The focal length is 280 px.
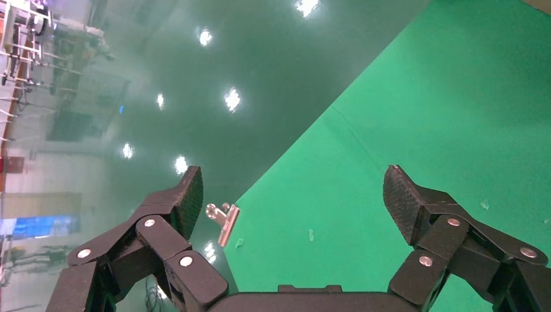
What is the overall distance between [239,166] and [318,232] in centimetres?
19.7

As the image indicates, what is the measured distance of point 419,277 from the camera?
78 millimetres

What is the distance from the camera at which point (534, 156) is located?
0.750 ft

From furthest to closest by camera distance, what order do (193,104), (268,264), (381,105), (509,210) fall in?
(193,104) → (268,264) → (381,105) → (509,210)

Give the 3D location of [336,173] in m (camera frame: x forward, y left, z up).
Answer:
(0.345, -0.073, -0.017)

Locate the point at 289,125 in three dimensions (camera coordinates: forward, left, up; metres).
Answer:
(0.417, -0.019, 0.051)

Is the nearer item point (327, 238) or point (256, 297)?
point (256, 297)

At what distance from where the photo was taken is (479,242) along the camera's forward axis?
10.0cm

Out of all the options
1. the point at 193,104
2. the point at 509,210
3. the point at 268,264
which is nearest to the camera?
the point at 509,210

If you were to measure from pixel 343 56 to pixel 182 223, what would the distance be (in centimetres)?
31.3

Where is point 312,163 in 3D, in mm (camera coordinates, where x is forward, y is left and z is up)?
(368, -48, -5)

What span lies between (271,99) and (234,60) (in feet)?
0.46

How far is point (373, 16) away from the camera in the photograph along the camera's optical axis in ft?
1.10

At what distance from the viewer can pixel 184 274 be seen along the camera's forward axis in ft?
0.27

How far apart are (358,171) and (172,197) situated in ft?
0.81

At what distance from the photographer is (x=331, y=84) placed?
37.0cm

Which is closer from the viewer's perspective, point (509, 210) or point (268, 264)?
point (509, 210)

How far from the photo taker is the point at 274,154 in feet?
1.44

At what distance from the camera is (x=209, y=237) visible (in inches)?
20.13

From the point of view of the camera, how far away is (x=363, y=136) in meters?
0.33

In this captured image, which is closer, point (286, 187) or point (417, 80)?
point (417, 80)

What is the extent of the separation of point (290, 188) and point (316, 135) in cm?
8.2

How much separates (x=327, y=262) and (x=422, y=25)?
28.6 centimetres
